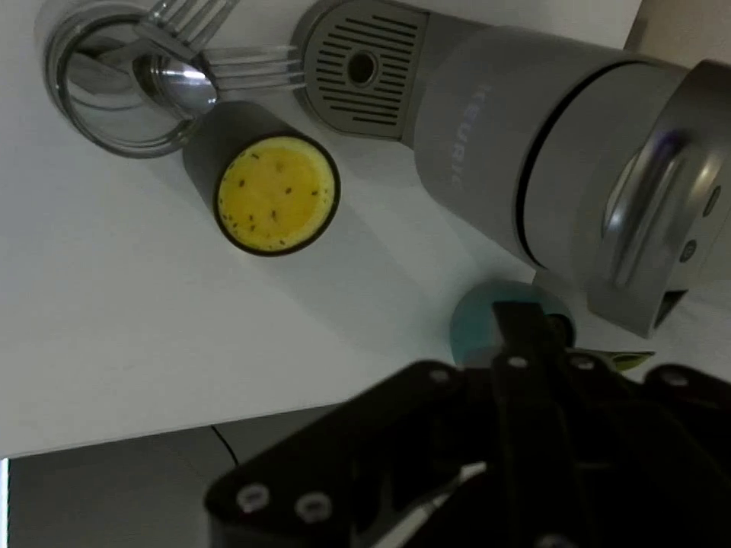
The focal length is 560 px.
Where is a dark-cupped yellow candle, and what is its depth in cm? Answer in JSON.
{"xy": [280, 185], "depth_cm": 38.8}
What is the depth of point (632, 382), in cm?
12.6
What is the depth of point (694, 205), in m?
0.245
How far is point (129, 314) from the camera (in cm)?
47.5
